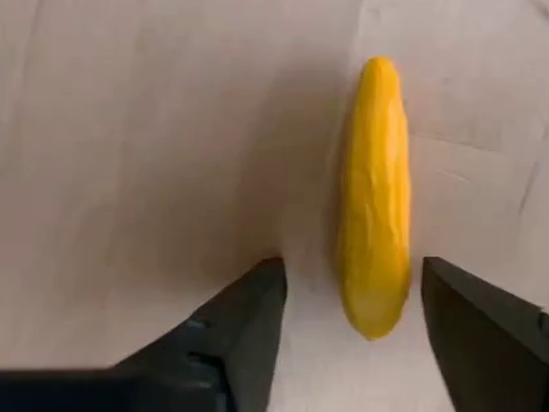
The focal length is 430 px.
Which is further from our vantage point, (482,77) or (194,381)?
(482,77)

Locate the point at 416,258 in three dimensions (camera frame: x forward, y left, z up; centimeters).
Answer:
(10.4, -3.5, -1.3)

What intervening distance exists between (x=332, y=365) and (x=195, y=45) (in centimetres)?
8.4

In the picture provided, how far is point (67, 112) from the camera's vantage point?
0.314ft

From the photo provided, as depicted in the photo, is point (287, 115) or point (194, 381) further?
point (287, 115)

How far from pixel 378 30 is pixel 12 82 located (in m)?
0.079

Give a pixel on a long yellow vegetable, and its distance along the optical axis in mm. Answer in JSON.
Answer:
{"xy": [373, 198], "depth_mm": 89}

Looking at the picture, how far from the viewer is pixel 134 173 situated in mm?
99

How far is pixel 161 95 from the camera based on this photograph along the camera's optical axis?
9.5 cm

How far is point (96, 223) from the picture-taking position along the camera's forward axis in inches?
3.98

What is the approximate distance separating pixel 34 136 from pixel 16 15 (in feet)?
0.081

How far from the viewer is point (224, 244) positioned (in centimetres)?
10.3

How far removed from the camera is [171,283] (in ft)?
0.343

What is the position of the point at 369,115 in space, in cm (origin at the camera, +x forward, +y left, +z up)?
(8.8, -2.0, 1.9)

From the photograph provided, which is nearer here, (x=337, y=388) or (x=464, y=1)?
(x=464, y=1)

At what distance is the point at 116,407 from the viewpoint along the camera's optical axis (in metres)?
0.038

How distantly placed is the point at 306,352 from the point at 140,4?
89 millimetres

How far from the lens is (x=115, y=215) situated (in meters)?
0.101
